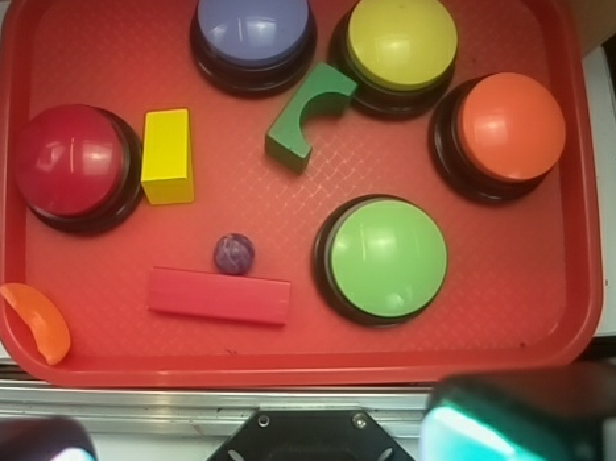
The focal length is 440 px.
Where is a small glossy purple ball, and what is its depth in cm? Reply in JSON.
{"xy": [234, 253], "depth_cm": 26.9}
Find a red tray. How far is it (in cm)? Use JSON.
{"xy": [526, 323], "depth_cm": 29.3}
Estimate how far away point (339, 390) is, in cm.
28.0
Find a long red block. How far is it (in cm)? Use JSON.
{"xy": [220, 295], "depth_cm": 27.8}
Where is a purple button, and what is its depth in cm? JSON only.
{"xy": [252, 17], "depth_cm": 26.6}
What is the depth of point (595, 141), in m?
0.311
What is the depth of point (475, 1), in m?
0.306
